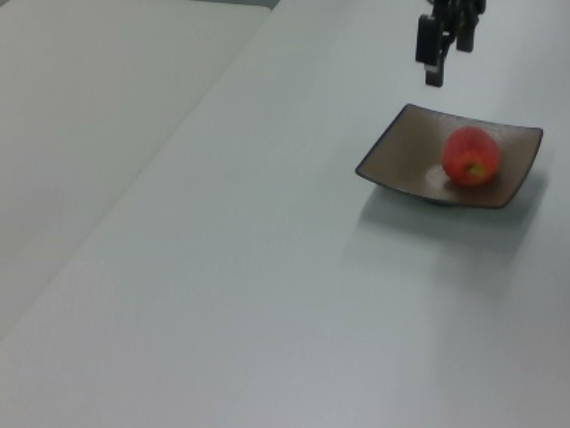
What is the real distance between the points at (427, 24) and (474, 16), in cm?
10.4
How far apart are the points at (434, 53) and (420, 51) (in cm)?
1.8
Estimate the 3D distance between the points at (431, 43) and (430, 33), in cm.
1.2
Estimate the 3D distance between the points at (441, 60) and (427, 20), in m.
0.060
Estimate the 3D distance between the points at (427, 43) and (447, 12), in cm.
4.3
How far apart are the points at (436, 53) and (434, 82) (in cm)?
5.5
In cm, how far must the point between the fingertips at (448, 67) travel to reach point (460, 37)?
4.8
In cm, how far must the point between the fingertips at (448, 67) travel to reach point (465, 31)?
5.3
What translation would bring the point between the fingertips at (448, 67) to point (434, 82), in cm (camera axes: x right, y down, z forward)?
-2.7, 2.6, -4.3
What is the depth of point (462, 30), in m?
1.123
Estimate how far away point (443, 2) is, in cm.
101.9
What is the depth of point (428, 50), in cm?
105.8
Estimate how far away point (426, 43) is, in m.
1.026
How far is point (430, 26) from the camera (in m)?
1.013
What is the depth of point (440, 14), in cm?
102.2
